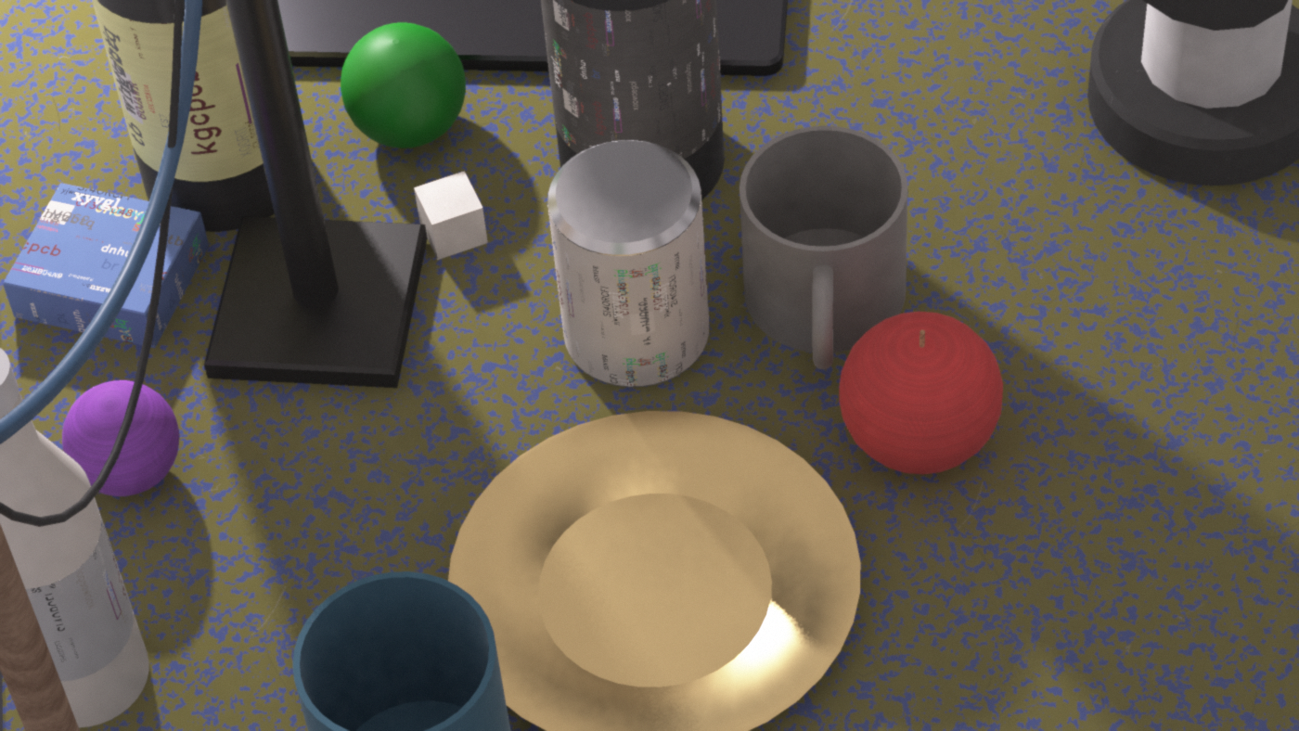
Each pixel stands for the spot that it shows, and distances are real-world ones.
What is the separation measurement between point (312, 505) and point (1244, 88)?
1.717ft

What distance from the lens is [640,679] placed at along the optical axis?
4.590 ft

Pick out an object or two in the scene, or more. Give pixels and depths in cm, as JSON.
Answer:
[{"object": "plate", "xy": [660, 575], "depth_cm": 143.5}, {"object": "ball", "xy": [403, 85], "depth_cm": 157.2}]

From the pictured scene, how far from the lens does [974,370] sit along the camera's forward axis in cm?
142.5

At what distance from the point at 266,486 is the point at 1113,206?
1.516ft

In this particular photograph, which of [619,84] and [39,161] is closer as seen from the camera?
[619,84]

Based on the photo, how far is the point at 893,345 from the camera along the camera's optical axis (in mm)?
1429

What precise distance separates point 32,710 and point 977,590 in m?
0.498

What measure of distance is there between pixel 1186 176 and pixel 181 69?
562 mm

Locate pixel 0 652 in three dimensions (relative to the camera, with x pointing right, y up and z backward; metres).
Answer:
(-0.232, -0.103, -1.077)

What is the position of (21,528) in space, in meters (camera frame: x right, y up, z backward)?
(-0.269, -0.070, -1.289)

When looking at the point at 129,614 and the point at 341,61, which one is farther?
the point at 341,61

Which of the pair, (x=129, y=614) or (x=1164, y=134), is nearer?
(x=129, y=614)

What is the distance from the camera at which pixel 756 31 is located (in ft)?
5.402

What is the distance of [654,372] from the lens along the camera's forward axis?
1.499 metres

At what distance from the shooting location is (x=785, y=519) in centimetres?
144.4

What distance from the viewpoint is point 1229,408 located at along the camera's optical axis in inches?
58.40

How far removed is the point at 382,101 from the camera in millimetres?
1575
